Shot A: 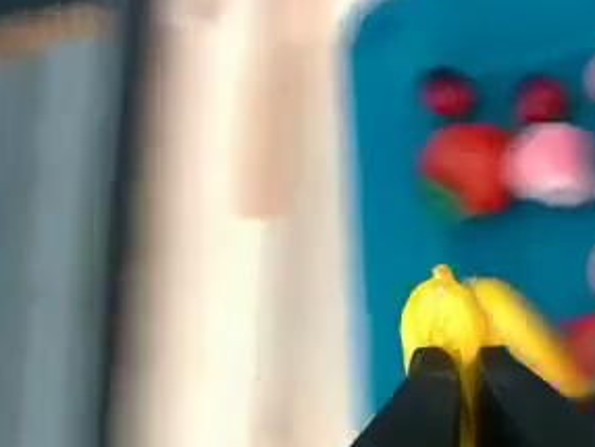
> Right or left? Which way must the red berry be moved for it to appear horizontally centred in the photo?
Left
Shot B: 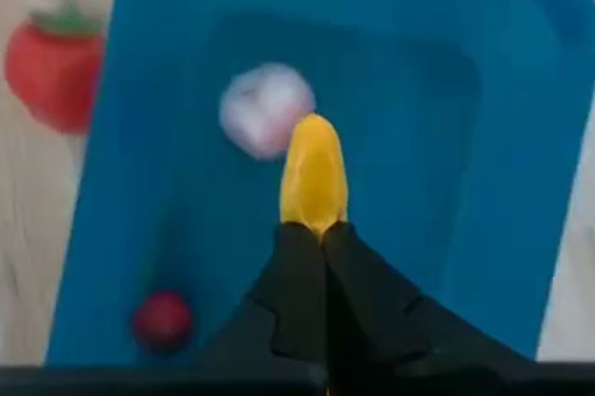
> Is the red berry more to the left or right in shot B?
Left
